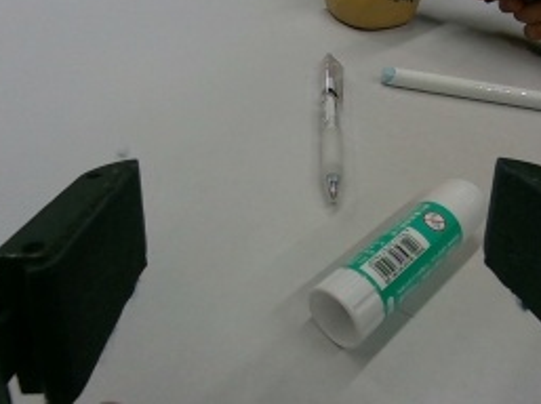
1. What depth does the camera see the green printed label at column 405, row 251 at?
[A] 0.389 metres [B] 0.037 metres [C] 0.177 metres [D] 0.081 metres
C
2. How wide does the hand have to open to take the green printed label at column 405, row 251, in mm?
21 millimetres
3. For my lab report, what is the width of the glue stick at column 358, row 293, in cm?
2.3 centimetres
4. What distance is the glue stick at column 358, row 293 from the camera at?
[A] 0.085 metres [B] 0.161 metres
B
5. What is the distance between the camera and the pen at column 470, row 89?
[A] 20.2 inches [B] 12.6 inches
B
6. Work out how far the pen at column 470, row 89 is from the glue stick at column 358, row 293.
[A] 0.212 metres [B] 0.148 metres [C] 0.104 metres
A
